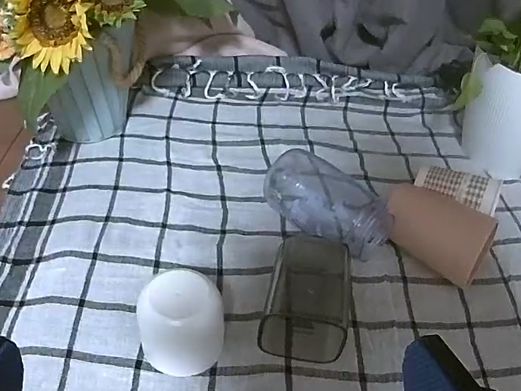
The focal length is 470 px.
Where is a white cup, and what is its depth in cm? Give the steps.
Position in the image: (181, 321)
Edges: (138, 331), (224, 314)
Size in pixels = sqrt((224 - 138)^2 + (331 - 314)^2) = 88 px
True size: about 6.5 cm
Depth = focal length * true size / size in pixels = 470 * 6.5 / 88 = 34.7 cm
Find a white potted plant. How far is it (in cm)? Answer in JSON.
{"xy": [512, 116], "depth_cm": 47.6}
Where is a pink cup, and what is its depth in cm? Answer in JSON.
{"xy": [441, 231], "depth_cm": 39.3}
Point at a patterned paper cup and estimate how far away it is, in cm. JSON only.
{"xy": [457, 186], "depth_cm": 43.9}
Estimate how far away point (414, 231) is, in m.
0.412
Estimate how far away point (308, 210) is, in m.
0.426
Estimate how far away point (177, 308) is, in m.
0.325
